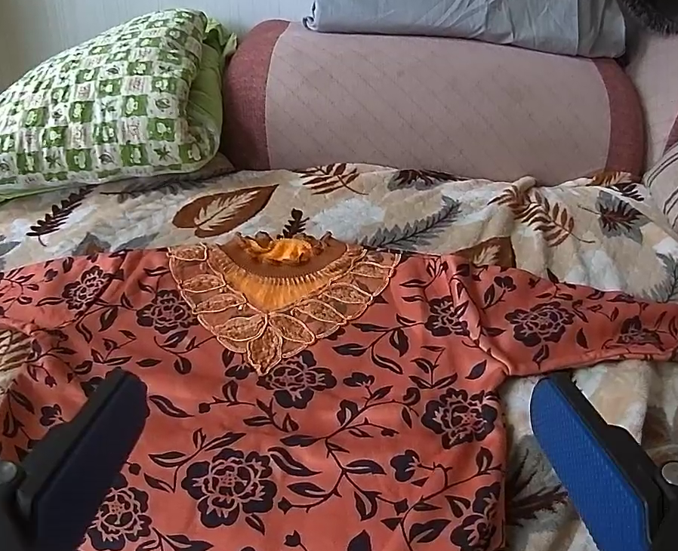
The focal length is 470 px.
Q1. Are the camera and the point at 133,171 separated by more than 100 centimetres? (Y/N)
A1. N

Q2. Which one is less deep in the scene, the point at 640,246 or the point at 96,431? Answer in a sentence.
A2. The point at 96,431 is closest.

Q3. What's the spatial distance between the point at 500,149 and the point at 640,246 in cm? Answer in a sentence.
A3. The distance is about 30.0 centimetres.

